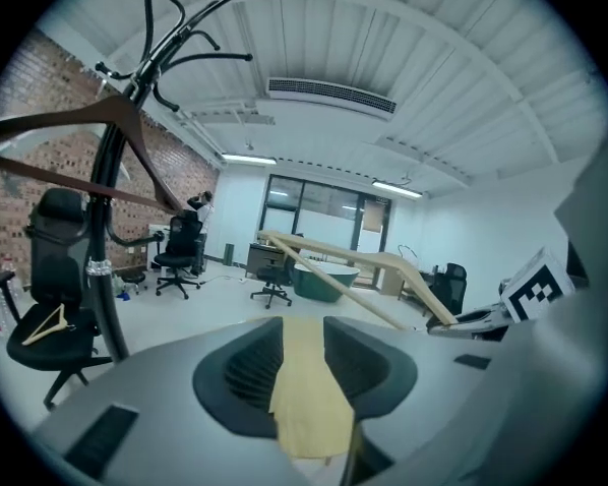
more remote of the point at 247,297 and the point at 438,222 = point at 438,222
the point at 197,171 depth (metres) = 3.51
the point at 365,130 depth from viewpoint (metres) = 2.01
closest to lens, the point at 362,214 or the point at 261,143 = point at 261,143
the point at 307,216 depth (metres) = 5.04
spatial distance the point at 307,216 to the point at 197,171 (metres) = 3.57
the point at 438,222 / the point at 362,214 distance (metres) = 2.44
